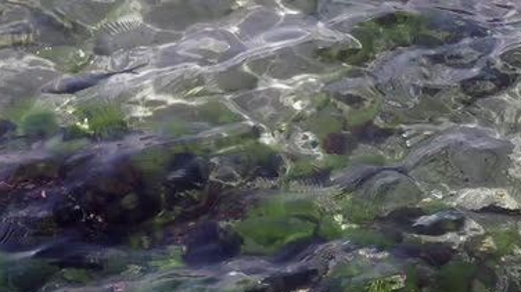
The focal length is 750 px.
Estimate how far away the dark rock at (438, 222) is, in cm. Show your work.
Opposite edges: (412, 229), (465, 217)
Physical size ≈ 33.7 cm
Size in the image = sqrt((465 - 412)^2 + (229 - 217)^2) = 54 px
Distance = focal length * physical size / size in the image = 750 * 33.7 / 54 = 468.1 cm
